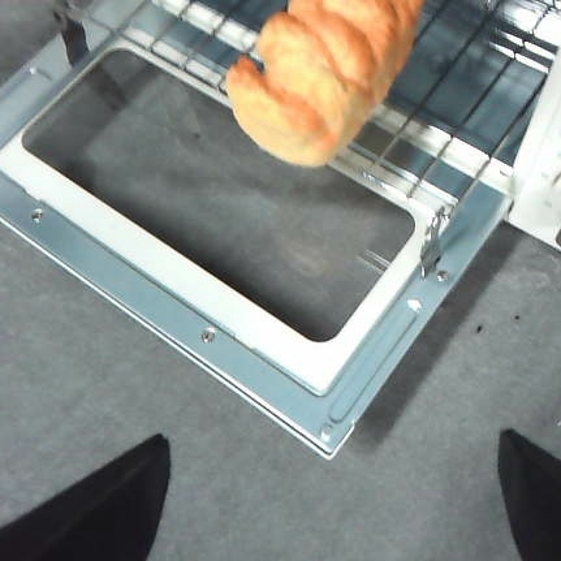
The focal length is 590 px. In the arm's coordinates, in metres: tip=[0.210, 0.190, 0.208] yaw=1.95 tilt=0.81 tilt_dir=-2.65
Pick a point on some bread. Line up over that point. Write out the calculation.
Bread: pixel (332, 55)
Where the gripper would land: (373, 528)
Offset right in the image ~ -0.008 m
Offset up in the image ~ 0.175 m
Image right, in the arm's axes = (cos(yaw), sin(yaw)) = (cos(1.95), sin(1.95)) = (-0.370, 0.929)
Image up, in the arm's axes = (-sin(yaw), cos(yaw)) = (-0.929, -0.370)
Move = offset right * image right + offset up * image up = -0.008 * (-0.370, 0.929) + 0.175 * (-0.929, -0.370) = (-0.160, -0.072) m
New position = tip + move = (0.210, 0.190) + (-0.160, -0.072) = (0.050, 0.118) m
Length of the move = sqrt((-0.160)**2 + (-0.072)**2) = 0.175 m
Lined up before the move (within 0.02 m)? 0.175 >= 0.02, so no
